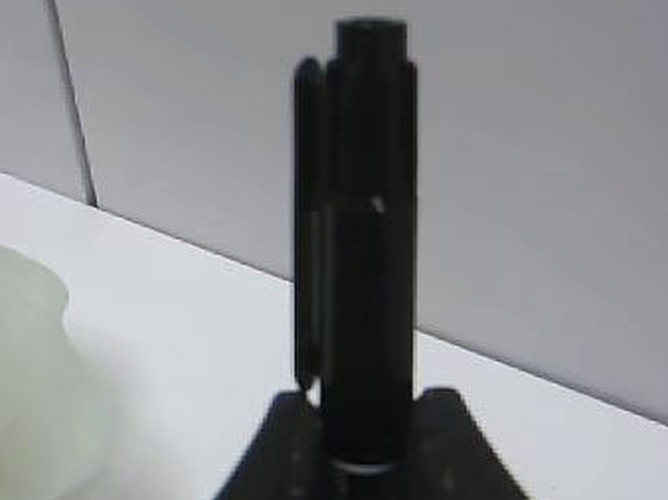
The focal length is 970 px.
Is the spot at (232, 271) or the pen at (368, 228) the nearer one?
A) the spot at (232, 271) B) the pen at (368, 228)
B)
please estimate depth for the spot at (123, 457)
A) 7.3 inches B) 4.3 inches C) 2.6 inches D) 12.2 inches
D)
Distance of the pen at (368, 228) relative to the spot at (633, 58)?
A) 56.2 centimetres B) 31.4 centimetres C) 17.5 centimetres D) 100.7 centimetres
C)
